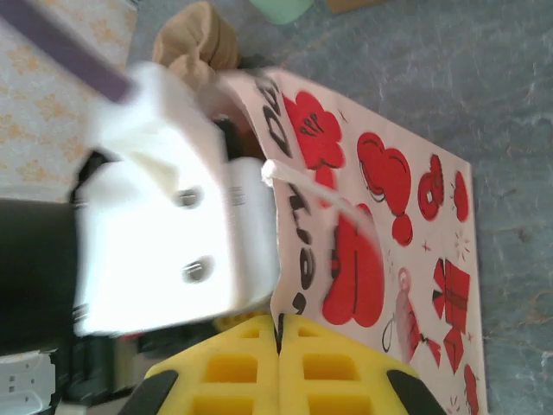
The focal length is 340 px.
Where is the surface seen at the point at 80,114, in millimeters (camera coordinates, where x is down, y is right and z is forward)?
(-204, -451, 759)

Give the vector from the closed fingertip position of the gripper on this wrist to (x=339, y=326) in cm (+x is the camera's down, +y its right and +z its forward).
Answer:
(0.7, 2.0, 2.4)

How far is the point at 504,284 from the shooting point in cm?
27.7

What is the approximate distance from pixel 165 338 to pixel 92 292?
0.033m

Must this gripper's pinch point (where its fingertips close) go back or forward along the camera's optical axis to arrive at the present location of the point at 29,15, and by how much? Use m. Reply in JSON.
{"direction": "back", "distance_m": 0.031}

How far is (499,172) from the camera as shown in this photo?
29.4 cm

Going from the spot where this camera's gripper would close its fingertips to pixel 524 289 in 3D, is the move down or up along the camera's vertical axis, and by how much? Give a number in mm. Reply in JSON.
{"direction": "down", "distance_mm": 33}

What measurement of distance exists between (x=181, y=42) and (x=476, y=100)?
0.396 m

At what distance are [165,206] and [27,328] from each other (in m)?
0.066

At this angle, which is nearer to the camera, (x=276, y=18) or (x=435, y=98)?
(x=435, y=98)

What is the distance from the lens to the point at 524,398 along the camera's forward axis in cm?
25.7

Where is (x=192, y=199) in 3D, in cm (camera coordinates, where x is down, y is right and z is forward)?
(-0.1, -2.4, 9.1)

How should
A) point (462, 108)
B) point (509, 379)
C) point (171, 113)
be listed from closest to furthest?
point (171, 113)
point (509, 379)
point (462, 108)

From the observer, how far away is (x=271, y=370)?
0.206ft

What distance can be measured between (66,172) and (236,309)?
0.815 meters

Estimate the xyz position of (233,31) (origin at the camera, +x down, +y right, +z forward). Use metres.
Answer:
(-0.241, -0.065, 0.468)

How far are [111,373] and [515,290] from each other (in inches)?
11.61

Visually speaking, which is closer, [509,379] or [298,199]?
[298,199]

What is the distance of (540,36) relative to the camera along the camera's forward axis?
0.968 feet

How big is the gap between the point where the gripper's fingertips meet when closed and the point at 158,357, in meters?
0.068

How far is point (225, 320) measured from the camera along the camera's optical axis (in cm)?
14.9

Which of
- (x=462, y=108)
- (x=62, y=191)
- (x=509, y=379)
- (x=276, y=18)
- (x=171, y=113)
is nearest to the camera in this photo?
(x=171, y=113)

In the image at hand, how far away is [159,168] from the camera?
9.1cm

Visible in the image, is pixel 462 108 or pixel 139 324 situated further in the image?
pixel 462 108

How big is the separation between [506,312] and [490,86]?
7.96 inches

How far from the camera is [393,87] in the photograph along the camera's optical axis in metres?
0.366

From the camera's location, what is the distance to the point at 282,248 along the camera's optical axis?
91mm
